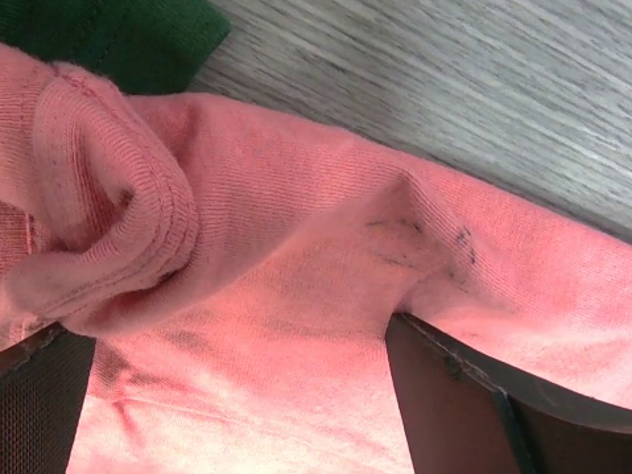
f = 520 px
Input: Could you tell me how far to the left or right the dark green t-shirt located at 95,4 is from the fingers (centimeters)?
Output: 2.9 centimeters to the left
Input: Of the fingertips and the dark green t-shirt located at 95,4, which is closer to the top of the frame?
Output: The dark green t-shirt located at 95,4
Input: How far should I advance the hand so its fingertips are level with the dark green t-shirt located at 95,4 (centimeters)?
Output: Roughly 2.5 centimeters
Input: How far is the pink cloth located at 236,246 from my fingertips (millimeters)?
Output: Roughly 44 millimeters
